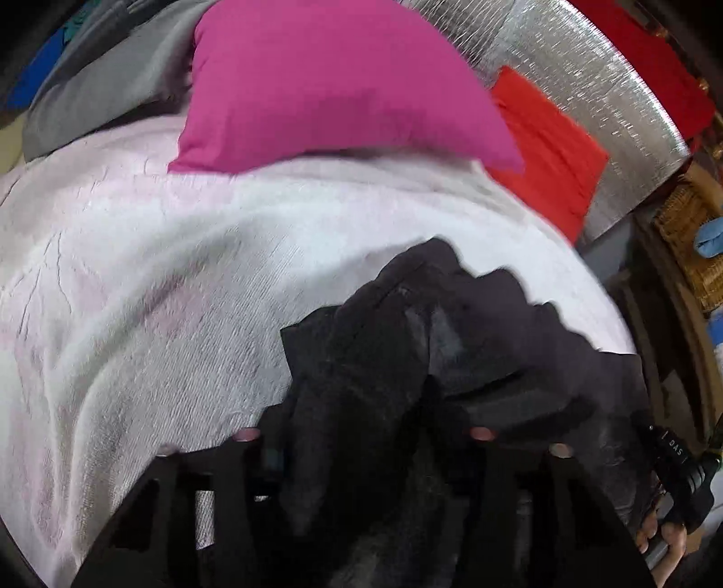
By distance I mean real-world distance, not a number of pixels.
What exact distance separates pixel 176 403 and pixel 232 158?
0.19 m

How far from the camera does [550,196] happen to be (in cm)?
49.3

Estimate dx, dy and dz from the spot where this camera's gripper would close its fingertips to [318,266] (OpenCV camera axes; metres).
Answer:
(-0.030, -0.066, 0.059)

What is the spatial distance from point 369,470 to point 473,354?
0.08 meters

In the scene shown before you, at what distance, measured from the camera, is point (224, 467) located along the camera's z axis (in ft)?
0.21

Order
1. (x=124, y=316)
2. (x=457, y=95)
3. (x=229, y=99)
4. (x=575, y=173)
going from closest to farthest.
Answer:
(x=124, y=316) < (x=229, y=99) < (x=457, y=95) < (x=575, y=173)

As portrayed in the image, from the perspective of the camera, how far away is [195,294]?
0.14 meters

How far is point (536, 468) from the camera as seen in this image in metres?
0.06

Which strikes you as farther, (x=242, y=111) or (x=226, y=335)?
(x=242, y=111)

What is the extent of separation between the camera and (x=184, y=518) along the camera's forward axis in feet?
0.16

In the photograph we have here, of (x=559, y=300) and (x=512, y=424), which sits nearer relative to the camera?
(x=512, y=424)

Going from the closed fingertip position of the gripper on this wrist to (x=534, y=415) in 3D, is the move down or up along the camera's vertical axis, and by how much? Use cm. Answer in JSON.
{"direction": "down", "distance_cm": 2.9}

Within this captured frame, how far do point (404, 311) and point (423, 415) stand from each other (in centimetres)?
4.8

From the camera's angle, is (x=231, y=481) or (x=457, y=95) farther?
(x=457, y=95)

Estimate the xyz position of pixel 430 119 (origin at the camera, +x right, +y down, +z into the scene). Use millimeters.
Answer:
(66, -182, 213)

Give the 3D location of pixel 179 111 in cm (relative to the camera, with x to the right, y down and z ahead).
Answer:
(-23.9, -26.1, 23.3)

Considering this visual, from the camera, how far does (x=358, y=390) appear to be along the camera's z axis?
4.01 inches

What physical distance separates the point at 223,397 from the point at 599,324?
0.56m

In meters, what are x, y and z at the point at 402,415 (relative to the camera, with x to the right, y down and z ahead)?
(0.016, 0.041, 0.101)

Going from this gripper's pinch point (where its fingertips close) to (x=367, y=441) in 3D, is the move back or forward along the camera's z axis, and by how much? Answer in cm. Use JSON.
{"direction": "back", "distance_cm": 4.0}

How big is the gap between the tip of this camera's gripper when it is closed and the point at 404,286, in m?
0.05

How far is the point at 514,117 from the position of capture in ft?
1.54

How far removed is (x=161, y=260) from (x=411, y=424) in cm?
17.1

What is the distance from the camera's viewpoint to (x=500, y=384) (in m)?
0.14

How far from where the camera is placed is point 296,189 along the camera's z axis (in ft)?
0.71

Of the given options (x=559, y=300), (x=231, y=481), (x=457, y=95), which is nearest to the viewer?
(x=231, y=481)

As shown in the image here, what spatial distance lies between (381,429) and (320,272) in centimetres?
12.1
